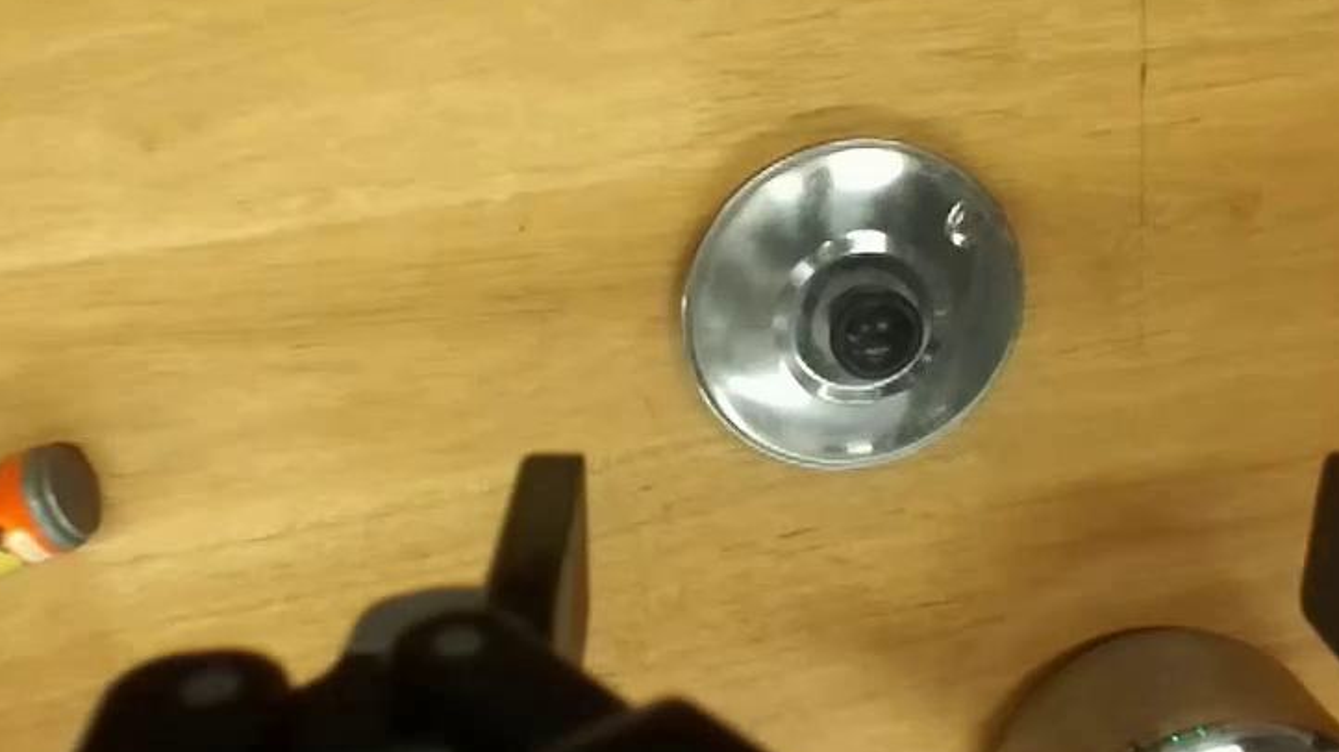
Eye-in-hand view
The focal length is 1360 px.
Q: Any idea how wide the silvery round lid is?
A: Around 0.096 metres
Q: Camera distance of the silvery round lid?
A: Around 0.373 metres
